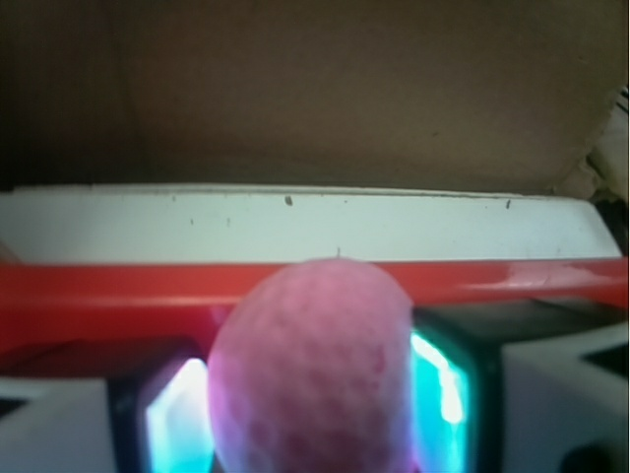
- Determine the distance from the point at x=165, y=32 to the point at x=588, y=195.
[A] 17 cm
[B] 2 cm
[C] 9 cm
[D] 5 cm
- [A]
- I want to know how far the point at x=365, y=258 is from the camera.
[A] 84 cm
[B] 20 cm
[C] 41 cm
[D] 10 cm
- [D]
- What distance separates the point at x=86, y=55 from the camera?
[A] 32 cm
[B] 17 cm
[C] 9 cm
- [C]
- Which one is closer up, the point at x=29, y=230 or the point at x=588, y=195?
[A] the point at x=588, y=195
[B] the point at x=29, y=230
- [B]
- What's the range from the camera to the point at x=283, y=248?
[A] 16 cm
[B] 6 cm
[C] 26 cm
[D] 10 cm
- [D]
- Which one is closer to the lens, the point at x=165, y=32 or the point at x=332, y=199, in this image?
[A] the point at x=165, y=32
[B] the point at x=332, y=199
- [A]
